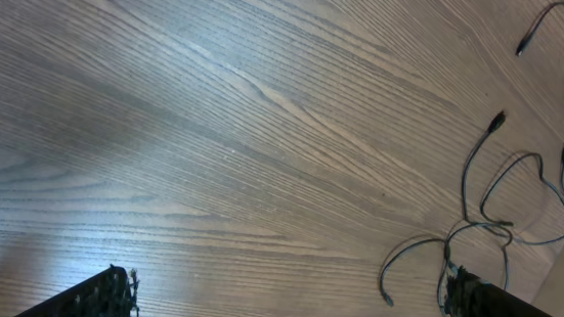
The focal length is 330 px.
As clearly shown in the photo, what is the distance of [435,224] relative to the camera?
56.9 centimetres

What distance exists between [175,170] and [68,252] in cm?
13.5

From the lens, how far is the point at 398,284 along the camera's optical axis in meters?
0.57

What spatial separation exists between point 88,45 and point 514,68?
61.6 cm

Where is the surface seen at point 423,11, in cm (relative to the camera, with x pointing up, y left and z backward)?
(19.7, -19.0, -44.3)

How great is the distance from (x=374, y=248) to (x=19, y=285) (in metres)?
0.45

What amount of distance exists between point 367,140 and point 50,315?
1.415 ft

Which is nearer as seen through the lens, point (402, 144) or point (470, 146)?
point (402, 144)

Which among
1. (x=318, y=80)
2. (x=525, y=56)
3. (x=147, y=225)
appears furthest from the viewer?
(x=525, y=56)

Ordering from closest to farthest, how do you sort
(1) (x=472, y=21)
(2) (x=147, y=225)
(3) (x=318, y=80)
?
(2) (x=147, y=225) → (3) (x=318, y=80) → (1) (x=472, y=21)

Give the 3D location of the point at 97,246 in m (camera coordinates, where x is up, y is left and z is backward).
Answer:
(-0.094, 0.195, -0.355)

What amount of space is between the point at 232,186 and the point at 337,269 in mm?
224

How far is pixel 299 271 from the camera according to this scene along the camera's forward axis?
0.47 meters

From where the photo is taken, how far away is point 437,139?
51.6 cm

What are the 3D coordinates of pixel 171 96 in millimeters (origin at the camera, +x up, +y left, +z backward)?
(63, 112, -346)

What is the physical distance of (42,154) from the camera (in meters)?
0.32

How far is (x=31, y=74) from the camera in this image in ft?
0.97

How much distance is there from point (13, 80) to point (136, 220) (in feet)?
0.55

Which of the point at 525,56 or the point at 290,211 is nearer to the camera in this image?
the point at 290,211

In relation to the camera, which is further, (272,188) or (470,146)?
(470,146)

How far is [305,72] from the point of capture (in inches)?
15.66

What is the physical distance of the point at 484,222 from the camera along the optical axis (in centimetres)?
62.9

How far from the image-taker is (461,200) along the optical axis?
1.905 feet
